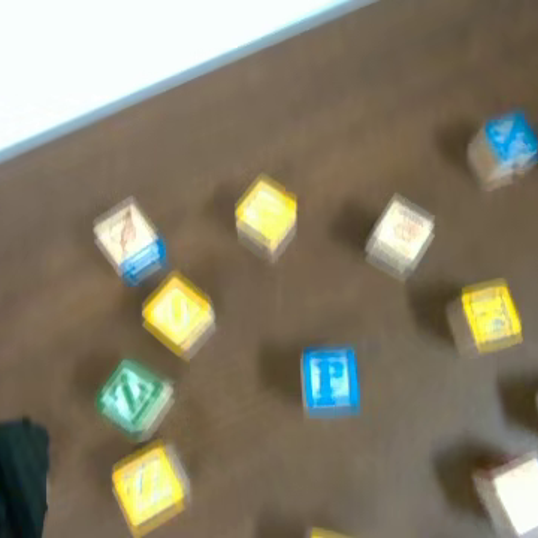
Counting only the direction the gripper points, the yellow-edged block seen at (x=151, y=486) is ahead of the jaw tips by 11.8 centimeters.
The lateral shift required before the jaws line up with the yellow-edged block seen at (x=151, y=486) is 7.4 centimeters to the left.
